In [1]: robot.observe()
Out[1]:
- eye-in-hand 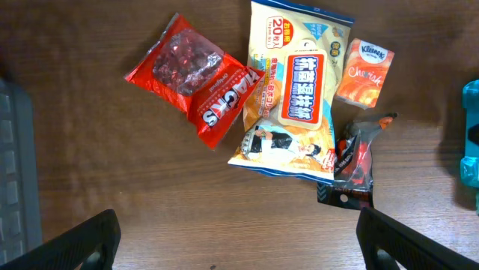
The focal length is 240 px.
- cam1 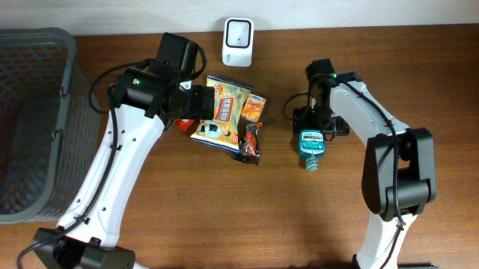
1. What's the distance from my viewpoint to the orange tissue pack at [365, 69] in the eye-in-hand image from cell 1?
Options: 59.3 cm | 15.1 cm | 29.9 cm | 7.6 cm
29.9 cm
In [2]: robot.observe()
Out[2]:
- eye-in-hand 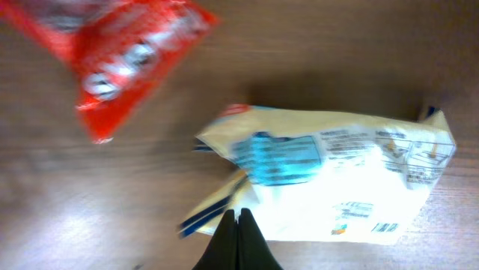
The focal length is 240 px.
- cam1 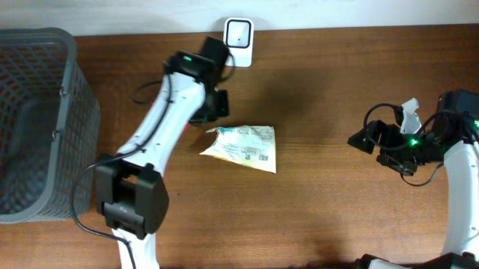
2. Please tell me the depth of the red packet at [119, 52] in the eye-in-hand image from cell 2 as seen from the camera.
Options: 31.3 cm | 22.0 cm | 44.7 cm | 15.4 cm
15.4 cm
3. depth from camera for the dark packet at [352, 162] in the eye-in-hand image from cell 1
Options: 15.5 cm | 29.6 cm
29.6 cm
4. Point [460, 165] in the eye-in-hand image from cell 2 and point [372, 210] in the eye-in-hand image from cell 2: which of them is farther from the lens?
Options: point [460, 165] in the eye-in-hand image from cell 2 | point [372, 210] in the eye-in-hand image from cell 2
point [460, 165] in the eye-in-hand image from cell 2
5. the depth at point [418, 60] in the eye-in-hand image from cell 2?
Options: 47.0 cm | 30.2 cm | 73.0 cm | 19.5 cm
19.5 cm
